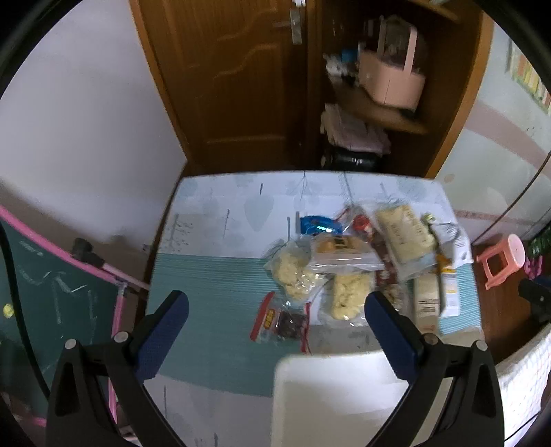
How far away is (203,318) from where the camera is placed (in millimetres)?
316

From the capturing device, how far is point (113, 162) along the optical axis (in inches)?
28.12

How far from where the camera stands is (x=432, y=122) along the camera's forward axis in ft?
1.51

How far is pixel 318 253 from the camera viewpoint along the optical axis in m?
0.28

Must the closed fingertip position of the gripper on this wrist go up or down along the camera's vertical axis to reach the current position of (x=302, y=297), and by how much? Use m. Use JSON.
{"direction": "down", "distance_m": 0.060}

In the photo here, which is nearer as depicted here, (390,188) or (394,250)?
(394,250)

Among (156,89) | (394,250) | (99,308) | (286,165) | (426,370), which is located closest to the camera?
(426,370)

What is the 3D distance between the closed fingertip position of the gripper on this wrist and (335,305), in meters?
0.19

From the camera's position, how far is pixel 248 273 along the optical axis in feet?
1.15

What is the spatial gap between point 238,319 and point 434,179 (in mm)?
772

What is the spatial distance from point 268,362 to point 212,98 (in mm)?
1259

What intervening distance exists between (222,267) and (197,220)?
4.78 inches

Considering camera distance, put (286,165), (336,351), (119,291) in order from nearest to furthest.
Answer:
(336,351), (119,291), (286,165)

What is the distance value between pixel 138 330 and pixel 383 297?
11.7 centimetres

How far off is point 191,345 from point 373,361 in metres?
0.27

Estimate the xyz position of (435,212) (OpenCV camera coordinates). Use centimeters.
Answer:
(37.0, -4.8, 38.2)

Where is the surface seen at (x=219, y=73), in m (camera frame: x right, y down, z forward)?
(-0.290, -0.852, 0.862)

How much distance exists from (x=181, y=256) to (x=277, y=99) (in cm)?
103.5

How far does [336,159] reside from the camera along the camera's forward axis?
88.3 centimetres

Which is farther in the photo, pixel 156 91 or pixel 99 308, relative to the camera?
pixel 156 91

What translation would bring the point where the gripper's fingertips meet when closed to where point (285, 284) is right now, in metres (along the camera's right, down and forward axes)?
(0.017, 0.041, 0.175)

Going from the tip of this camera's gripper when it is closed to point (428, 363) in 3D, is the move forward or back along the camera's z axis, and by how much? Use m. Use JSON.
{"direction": "back", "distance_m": 0.081}

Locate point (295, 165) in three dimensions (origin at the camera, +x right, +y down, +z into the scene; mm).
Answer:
(146, -471, 1412)

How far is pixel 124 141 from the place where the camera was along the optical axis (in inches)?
29.71

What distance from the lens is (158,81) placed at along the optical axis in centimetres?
83.8

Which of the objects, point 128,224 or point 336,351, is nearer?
point 336,351

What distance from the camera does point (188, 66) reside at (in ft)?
2.63
